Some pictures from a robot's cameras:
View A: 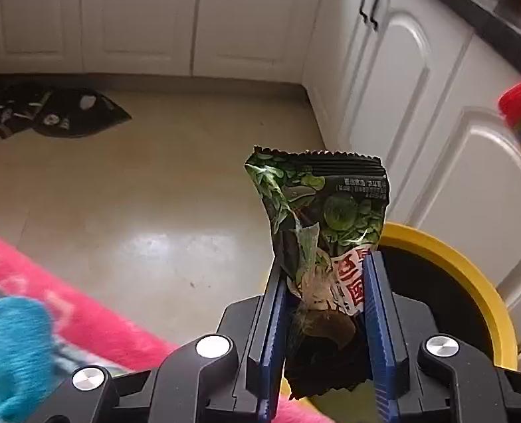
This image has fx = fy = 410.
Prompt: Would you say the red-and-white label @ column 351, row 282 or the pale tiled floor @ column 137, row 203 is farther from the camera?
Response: The pale tiled floor, it's more distant.

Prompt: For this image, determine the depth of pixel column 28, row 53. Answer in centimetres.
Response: About 124.9 centimeters.

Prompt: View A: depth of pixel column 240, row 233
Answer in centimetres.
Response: Close to 108.6 centimeters.

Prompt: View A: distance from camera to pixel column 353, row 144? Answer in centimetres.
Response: It's about 101.5 centimeters away.

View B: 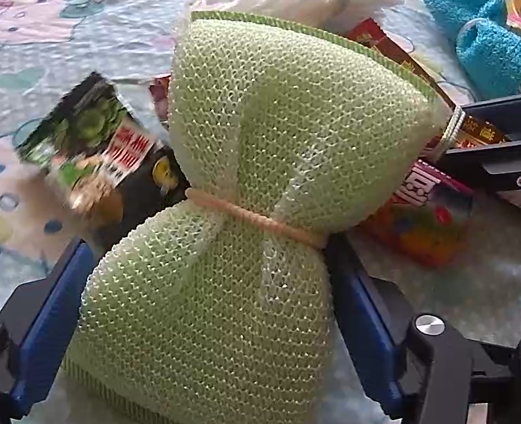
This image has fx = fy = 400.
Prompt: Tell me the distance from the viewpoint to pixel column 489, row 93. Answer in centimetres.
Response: Roughly 20.7 centimeters.

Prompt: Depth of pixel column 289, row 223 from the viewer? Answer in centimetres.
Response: Around 10.0 centimeters.

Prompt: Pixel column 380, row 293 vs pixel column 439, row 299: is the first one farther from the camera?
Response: No

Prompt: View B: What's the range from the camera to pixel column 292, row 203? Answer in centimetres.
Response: Roughly 9.9 centimeters.

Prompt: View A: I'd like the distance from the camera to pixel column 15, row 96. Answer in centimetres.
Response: Roughly 129.7 centimeters.

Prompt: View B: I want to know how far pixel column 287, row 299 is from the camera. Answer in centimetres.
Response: Around 9.8 centimeters.

